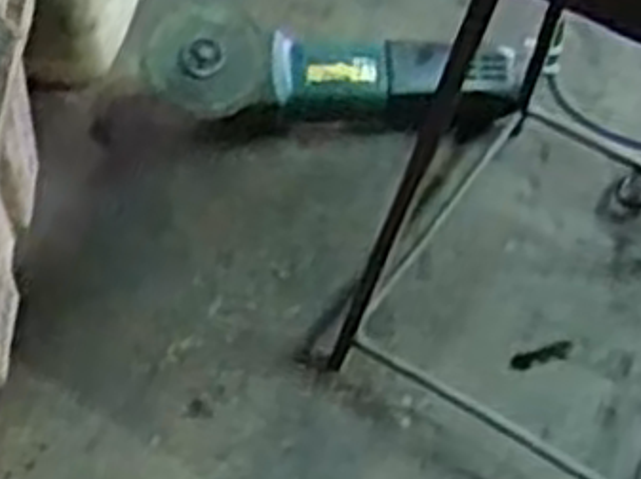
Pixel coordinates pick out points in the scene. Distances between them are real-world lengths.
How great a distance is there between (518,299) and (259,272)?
0.20m

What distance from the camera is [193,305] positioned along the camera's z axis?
100.3 cm

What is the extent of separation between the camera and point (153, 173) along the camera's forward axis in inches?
41.50

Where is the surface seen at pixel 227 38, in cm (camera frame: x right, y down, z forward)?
(-7.0, -15.0, 99.0)

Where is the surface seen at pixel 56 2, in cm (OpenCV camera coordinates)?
(-19.2, -17.2, 96.0)

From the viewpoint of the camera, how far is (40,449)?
3.075 feet

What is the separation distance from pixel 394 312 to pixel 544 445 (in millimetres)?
149

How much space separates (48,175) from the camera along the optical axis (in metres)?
1.04

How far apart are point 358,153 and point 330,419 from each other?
0.717ft

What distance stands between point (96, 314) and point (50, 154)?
0.15 m

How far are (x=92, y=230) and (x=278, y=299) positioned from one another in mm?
157

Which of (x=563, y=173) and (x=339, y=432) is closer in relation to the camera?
(x=339, y=432)

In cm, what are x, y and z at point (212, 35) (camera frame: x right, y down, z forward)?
(-8.1, -15.2, 98.8)

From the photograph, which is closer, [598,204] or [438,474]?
[438,474]

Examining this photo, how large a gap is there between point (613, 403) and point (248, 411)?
0.26 m

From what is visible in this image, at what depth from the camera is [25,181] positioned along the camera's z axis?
0.86 metres

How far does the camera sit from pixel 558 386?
96.5 cm

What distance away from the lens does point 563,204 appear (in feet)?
3.42

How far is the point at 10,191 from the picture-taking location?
84.3 cm

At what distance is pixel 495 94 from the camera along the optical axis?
1.02 meters
